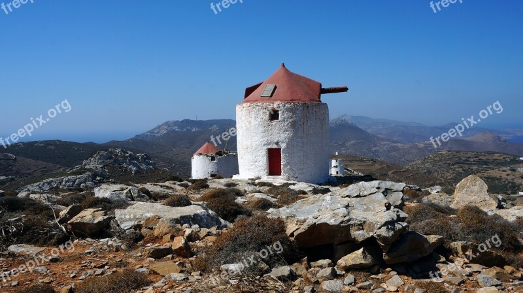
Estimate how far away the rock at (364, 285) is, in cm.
495.3
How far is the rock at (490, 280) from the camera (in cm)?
514.1
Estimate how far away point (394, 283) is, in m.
5.05
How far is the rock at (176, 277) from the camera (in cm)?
526.4
